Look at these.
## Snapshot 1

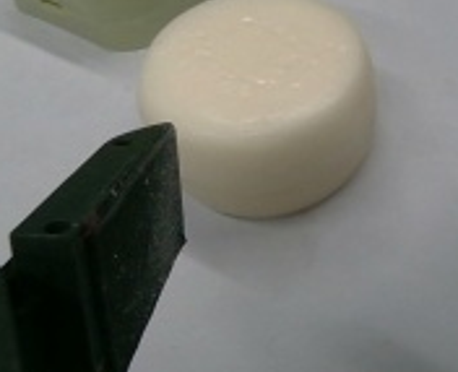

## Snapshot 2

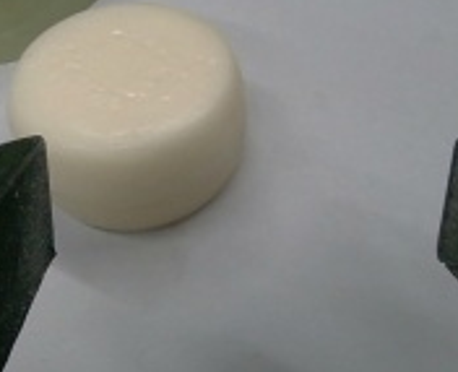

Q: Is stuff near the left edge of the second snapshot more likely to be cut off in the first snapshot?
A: no
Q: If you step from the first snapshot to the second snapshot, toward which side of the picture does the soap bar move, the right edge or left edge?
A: left edge
